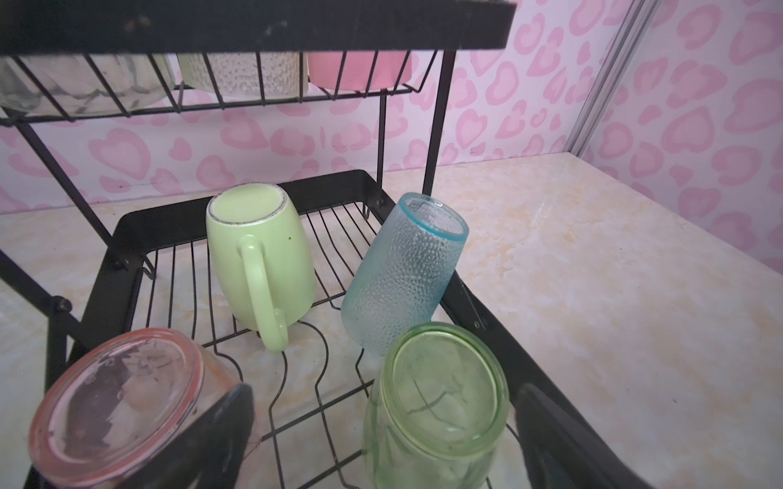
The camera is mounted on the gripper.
If a person has spotted the teal cup at (403,271), is looking leftward in the picture the right advice for finding the pale green mug? yes
Raising the minimum range of a depth filter until one of the pale green mug or the pink-orange cup at (114,406) is dropped, which goes first? the pink-orange cup
To get the teal cup at (403,271) sliding toward the pale green mug, which side of it do I hit, right or left, camera view? right
Under the rule 'ignore the pink-orange cup at (114,406) unless it is the farther of it and the teal cup at (403,271) from the lens', is the pink-orange cup at (114,406) ignored? yes
If you cut the photo in half but wanted to keep the pink-orange cup at (114,406), which half would you throw away, right or left? right
